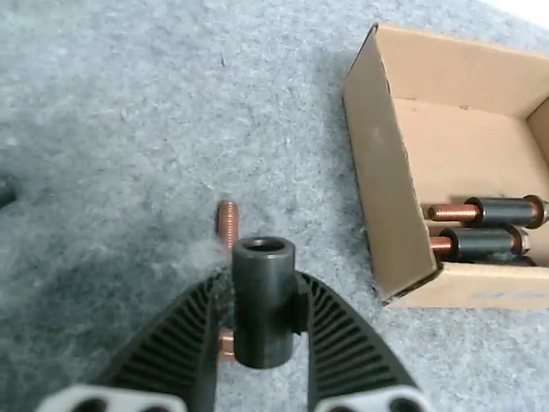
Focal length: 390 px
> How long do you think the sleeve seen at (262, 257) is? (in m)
Roughly 0.039m.
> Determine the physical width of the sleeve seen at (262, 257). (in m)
That'd be about 0.017m.
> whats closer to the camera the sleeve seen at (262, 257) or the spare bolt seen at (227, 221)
The sleeve is closer to the camera.
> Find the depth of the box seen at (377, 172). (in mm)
It's about 196mm away.
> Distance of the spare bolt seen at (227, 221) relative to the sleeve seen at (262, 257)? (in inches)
It comes to 3.1in.
